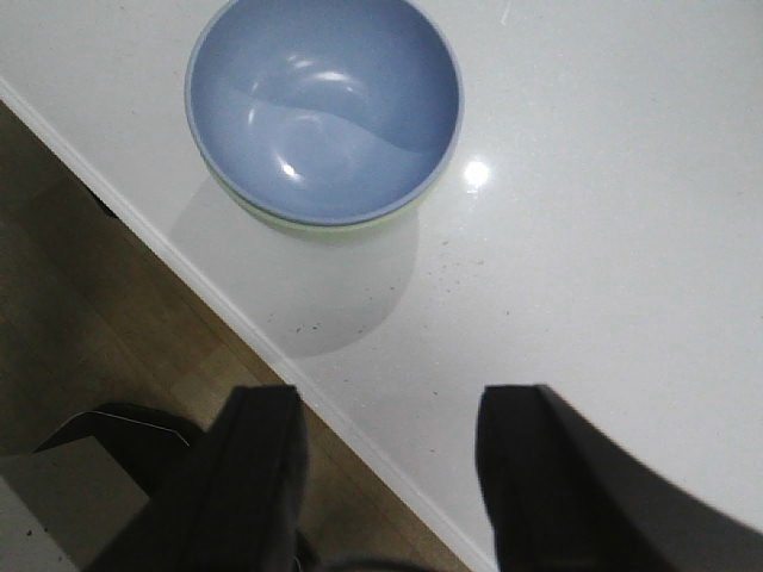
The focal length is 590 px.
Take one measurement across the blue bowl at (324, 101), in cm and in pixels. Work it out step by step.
Actual size ≈ 13.3 cm
Edges: (187, 113), (459, 113)
Size in pixels = 459 − 187 = 272 px
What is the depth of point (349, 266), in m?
0.336
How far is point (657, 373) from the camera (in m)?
0.322
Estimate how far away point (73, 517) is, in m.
0.643
